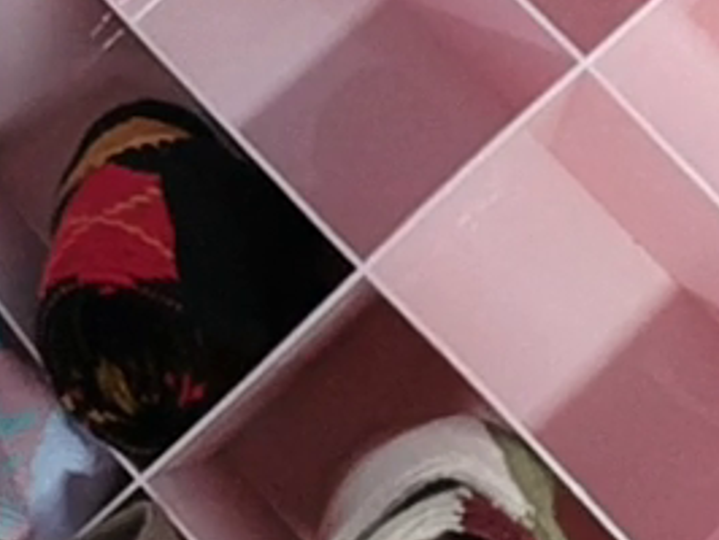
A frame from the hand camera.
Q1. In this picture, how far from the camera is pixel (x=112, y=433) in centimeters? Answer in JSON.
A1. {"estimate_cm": 16.5}

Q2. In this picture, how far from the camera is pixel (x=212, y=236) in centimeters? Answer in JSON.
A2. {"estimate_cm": 17.2}

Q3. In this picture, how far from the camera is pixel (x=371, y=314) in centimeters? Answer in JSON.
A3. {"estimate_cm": 23.4}

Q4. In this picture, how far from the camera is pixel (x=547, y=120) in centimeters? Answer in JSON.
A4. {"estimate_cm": 20.9}

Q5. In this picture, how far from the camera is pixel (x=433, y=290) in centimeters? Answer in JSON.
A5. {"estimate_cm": 23.4}

